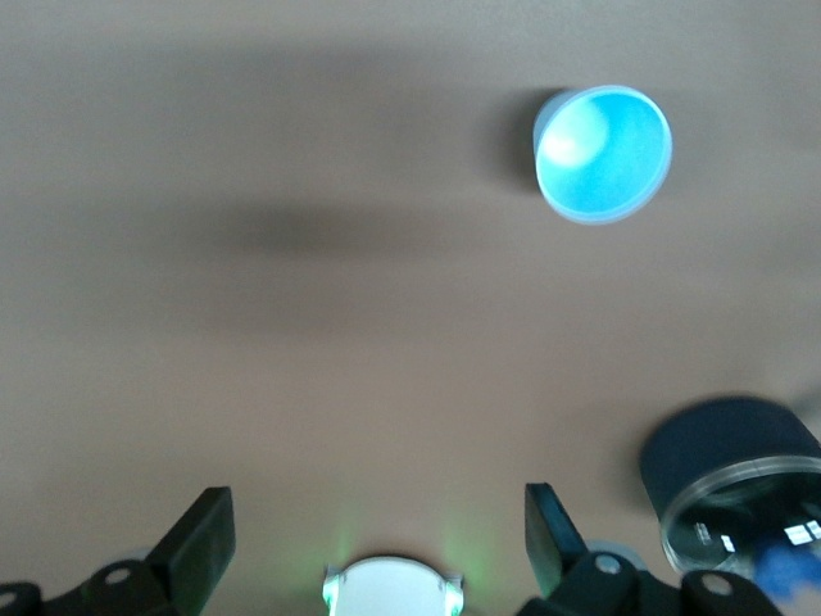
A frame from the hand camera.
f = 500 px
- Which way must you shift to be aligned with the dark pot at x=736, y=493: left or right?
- Horizontally, the dark pot at x=736, y=493 is offset from the gripper to the right.
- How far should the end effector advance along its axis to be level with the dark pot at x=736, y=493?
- Only counting the approach direction, the dark pot at x=736, y=493 is forward of the fingertip plane by 24.2 cm.
